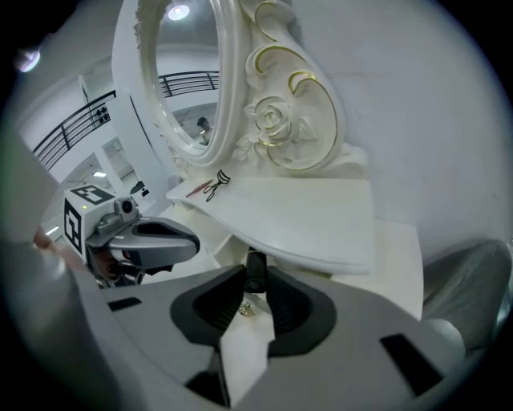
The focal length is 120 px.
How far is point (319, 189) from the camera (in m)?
0.16
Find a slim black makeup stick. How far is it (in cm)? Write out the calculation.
Pixel: (255, 269)
Edge pixels: (256, 250), (256, 293)
Span in the image = 293 − 250 = 43 px
True span ≈ 3.4 cm
Distance = focal length × true span ÷ span in the image = 120 × 3.4 ÷ 43 = 9.5 cm
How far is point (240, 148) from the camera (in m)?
0.23
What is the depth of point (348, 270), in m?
0.07
